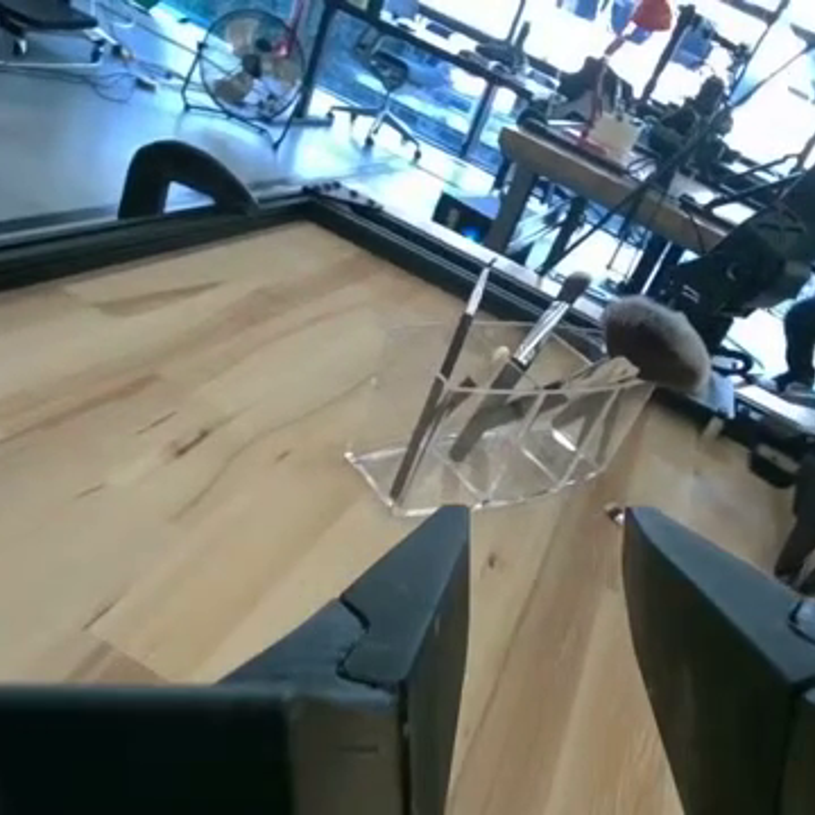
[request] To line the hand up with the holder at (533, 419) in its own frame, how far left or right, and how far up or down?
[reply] The alignment correction needed for the holder at (533, 419) in the end effector's frame is 1.6 centimetres right and 9.0 centimetres down.
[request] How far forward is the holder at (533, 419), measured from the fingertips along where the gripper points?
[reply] The approach depth from the fingertips to the holder at (533, 419) is about 29.5 centimetres.
